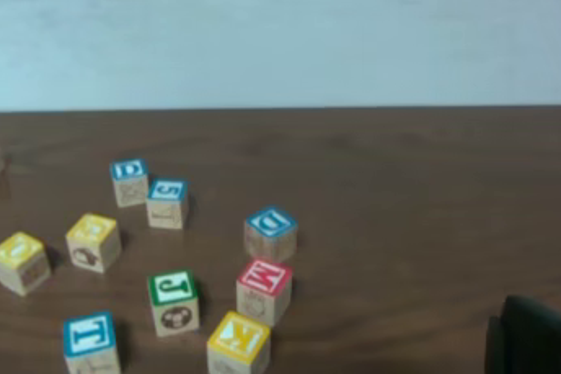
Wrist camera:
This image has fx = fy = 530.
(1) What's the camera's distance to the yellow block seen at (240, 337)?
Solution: 32.4 centimeters
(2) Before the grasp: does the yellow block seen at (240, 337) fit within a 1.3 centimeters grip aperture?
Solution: no
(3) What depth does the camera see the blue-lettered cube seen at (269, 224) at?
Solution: 41.2 centimeters
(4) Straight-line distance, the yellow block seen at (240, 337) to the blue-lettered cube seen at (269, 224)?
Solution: 10.9 centimeters
